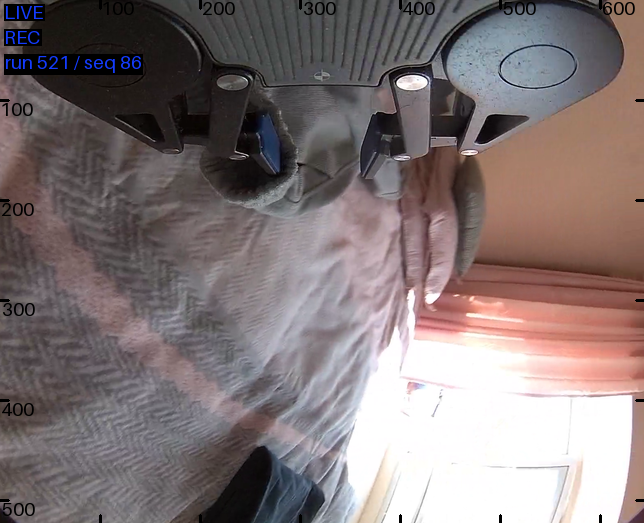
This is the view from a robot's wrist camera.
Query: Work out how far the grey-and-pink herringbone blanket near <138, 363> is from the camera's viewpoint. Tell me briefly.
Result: The camera is 0.140 m from the grey-and-pink herringbone blanket near <138, 363>.
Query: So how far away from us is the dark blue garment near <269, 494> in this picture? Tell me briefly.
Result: Approximately 0.250 m.
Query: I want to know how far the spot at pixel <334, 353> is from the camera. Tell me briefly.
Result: I'd say 0.462 m.
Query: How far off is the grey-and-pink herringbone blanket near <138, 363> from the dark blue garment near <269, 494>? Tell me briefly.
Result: Around 0.223 m, point to point.
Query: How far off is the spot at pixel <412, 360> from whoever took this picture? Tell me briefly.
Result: Depth: 1.749 m.
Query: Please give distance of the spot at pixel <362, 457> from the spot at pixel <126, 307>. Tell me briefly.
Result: About 0.904 m apart.
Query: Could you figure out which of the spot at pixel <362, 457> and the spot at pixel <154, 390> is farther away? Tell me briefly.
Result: The more distant is the spot at pixel <362, 457>.
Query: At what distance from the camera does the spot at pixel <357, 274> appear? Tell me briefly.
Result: The camera is 0.551 m from the spot at pixel <357, 274>.
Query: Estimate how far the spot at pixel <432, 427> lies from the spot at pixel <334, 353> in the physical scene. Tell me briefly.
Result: Estimated: 2.169 m.
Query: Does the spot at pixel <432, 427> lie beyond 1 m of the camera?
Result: yes
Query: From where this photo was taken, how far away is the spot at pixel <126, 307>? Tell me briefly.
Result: 0.134 m or so.
